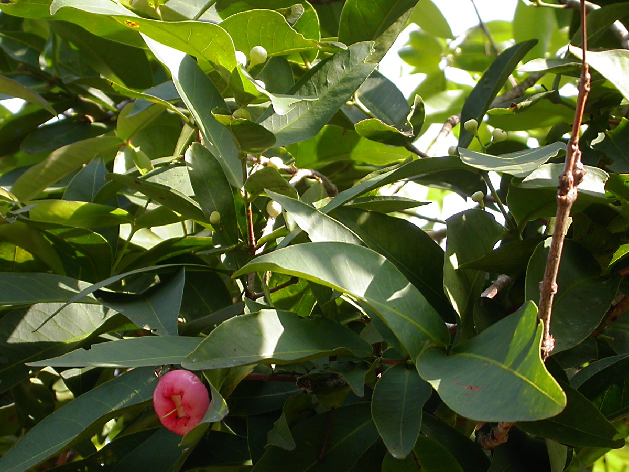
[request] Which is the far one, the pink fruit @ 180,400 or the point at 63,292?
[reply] The point at 63,292, I'd say.
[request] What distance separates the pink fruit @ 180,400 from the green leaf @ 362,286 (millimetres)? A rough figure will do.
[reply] That's roughly 145 millimeters.
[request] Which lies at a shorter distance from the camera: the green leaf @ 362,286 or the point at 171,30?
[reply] the green leaf @ 362,286
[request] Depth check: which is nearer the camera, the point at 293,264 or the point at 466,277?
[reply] That would be the point at 293,264.
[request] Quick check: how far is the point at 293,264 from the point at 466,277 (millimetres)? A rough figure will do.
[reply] Close to 165 millimeters.
